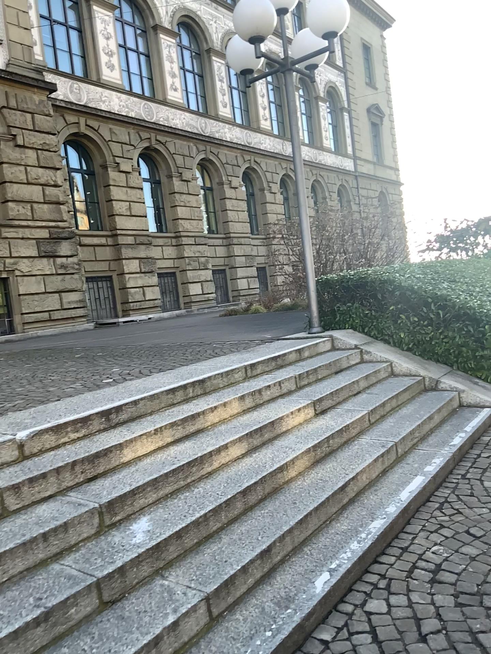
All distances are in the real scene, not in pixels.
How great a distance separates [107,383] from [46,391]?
510mm

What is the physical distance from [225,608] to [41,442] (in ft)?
4.88

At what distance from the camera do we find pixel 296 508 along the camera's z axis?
10.3 feet

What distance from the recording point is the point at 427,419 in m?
4.75

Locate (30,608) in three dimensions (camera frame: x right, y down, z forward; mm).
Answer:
(-827, 1117, 2105)

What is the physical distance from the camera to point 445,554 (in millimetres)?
2922

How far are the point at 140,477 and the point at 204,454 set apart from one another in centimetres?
56

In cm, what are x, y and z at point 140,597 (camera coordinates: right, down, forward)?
(-45, 120, 235)

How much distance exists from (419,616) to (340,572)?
1.32 feet

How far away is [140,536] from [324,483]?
1.33 metres

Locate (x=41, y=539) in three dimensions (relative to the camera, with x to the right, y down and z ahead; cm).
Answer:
(-94, 102, 252)

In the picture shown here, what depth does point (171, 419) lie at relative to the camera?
3.78 metres

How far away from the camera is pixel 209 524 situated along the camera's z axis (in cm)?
295

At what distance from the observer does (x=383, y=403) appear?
16.0 ft

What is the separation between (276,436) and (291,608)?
164 cm

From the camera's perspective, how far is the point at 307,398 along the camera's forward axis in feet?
15.4

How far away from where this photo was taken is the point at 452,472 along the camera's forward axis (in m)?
3.96

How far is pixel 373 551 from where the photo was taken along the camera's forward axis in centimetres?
295
